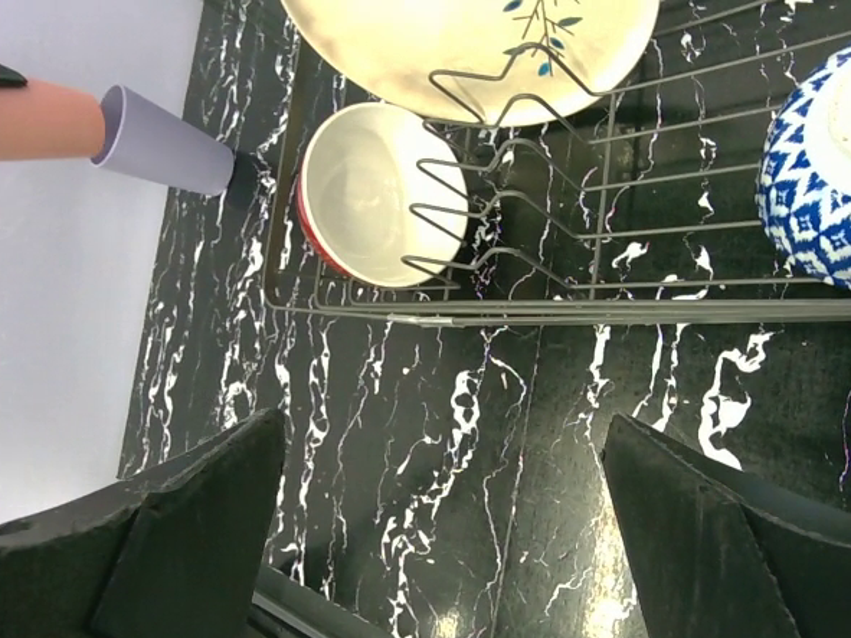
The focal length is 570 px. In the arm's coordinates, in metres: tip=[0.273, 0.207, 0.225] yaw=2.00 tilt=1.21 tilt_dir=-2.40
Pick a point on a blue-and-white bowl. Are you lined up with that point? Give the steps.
Blue-and-white bowl: pixel (835, 159)
Where the gripper would land, going straight down: (682, 453)
Gap right in the picture ≈ 0.091 m
Gap up in the picture ≈ 0.108 m
Picture right, in the arm's axes = (cos(yaw), sin(yaw)) = (cos(2.00), sin(2.00)) = (-0.416, 0.909)
Picture up, in the arm's axes = (-sin(yaw), cos(yaw)) = (-0.909, -0.416)
Move = gap right · picture right + gap up · picture up = 0.091 · (-0.416, 0.909) + 0.108 · (-0.909, -0.416) = (-0.136, 0.038) m
Target = tip + move = (0.273, 0.207) + (-0.136, 0.038) = (0.137, 0.245) m
Length of the move = √((-0.136)² + 0.038²) = 0.141 m
Lined up (within 0.02 m)? 0.141 ≥ 0.02, so no
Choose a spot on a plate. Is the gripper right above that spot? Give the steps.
Plate: pixel (468, 43)
Where the gripper would land, going straight down: (682, 453)
Gap right in the picture ≈ -0.069 m
Gap up in the picture ≈ 0.237 m
Picture right, in the arm's axes = (cos(yaw), sin(yaw)) = (cos(2.00), sin(2.00)) = (-0.416, 0.909)
Picture up, in the arm's axes = (-sin(yaw), cos(yaw)) = (-0.909, -0.416)
Move = gap right · picture right + gap up · picture up = -0.069 · (-0.416, 0.909) + 0.237 · (-0.909, -0.416) = (-0.187, -0.161) m
Target = tip + move = (0.273, 0.207) + (-0.187, -0.161) = (0.086, 0.046) m
Length of the move = √((-0.187)² + (-0.161)²) = 0.247 m
Lined up (within 0.02 m)? 0.247 ≥ 0.02, so no
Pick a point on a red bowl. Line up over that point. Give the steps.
Red bowl: pixel (360, 187)
Where the gripper would land, going straight down: (682, 453)
Gap right in the picture ≈ -0.160 m
Gap up in the picture ≈ 0.175 m
Picture right, in the arm's axes = (cos(yaw), sin(yaw)) = (cos(2.00), sin(2.00)) = (-0.416, 0.909)
Picture up, in the arm's axes = (-sin(yaw), cos(yaw)) = (-0.909, -0.416)
Move = gap right · picture right + gap up · picture up = -0.160 · (-0.416, 0.909) + 0.175 · (-0.909, -0.416) = (-0.093, -0.218) m
Target = tip + move = (0.273, 0.207) + (-0.093, -0.218) = (0.180, -0.011) m
Length of the move = √((-0.093)² + (-0.218)²) = 0.237 m
Already lined up (within 0.02 m)? 0.237 ≥ 0.02, so no
